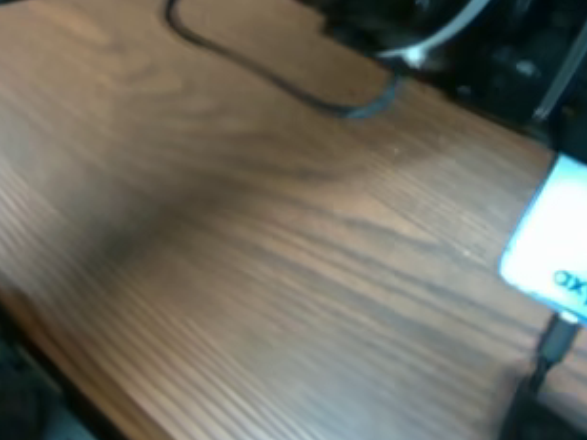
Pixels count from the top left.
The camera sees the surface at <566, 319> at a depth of 29 centimeters.
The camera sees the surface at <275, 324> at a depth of 35 centimeters.
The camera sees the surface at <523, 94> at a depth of 19 centimeters.
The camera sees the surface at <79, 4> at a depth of 43 centimeters.
